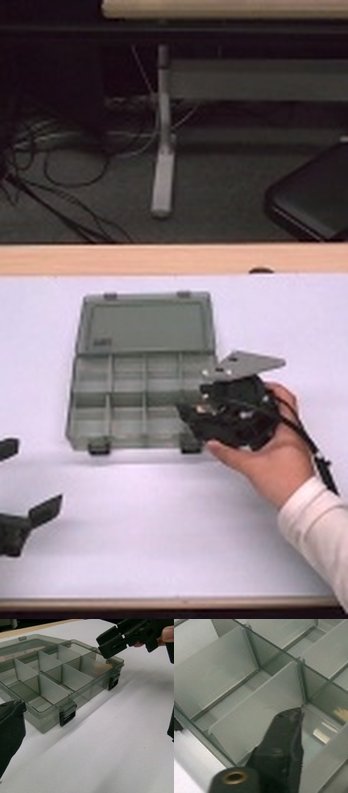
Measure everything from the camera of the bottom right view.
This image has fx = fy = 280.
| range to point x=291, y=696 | 17.3 cm |
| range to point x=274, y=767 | 6.2 cm |
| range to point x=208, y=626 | 22.9 cm |
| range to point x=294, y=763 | 6.6 cm |
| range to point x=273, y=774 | 6.3 cm |
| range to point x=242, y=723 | 15.6 cm |
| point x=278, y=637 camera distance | 21.5 cm |
